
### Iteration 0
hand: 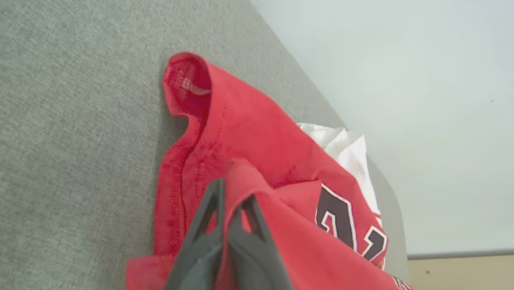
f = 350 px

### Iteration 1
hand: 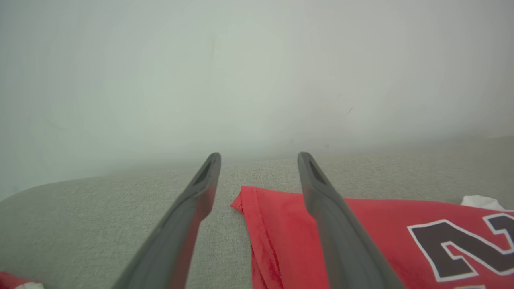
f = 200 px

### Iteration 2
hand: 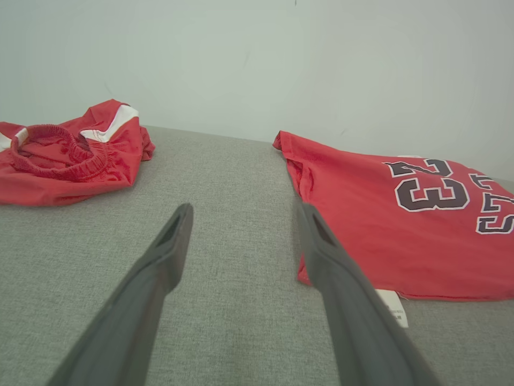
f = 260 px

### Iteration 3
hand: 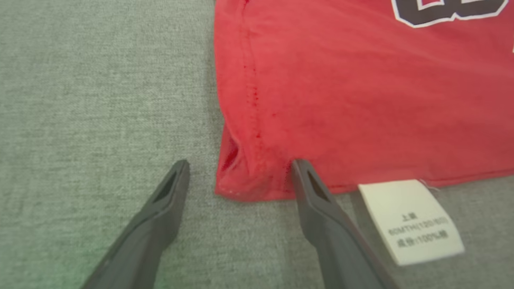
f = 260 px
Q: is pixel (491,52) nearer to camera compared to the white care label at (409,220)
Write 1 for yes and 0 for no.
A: 0
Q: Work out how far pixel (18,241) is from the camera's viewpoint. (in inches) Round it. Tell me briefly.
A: Roughly 3 inches.
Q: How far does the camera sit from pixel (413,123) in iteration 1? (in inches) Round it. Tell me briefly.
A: About 17 inches from the camera.
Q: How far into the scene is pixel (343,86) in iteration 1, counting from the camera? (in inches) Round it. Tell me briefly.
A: 14 inches from the camera.
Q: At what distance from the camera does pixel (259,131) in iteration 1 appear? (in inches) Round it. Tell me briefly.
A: 16 inches, roughly.
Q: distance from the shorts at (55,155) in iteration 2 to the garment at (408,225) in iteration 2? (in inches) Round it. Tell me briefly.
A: They're about 16 inches apart.
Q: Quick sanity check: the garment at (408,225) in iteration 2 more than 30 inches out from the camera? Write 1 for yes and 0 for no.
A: 0
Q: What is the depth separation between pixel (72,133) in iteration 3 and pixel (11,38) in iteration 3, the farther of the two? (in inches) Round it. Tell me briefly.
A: by 1 inch
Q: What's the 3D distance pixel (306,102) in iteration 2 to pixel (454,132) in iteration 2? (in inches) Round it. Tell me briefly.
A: ~16 inches
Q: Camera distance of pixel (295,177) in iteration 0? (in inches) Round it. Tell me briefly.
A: It's 11 inches away.
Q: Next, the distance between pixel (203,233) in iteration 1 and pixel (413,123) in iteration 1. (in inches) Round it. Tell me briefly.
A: Roughly 20 inches.
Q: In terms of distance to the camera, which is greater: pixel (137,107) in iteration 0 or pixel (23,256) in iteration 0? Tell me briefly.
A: My answer is pixel (137,107) in iteration 0.
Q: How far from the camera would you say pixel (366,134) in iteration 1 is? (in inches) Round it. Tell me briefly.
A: Roughly 17 inches from the viewpoint.
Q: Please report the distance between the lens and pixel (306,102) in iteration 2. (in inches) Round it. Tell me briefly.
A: 25 inches or so.
